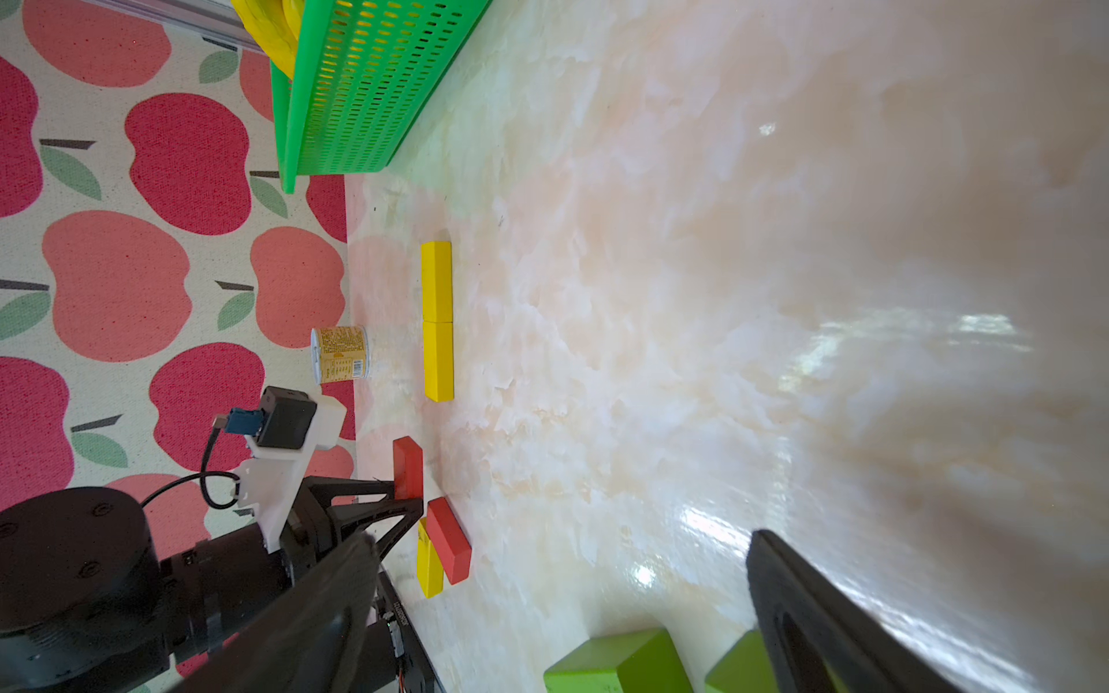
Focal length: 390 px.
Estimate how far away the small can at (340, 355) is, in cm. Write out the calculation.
Actual span ≈ 7.4 cm
Endpoints: (338, 326), (343, 381)
Apparent span = √((343 − 338)² + (381 − 326)²) = 55 px
Distance = focal length × actual span / apparent span = 390 × 7.4 / 55 = 52.5 cm
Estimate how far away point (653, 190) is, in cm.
15.4
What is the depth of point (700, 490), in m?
0.144
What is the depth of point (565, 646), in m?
0.217
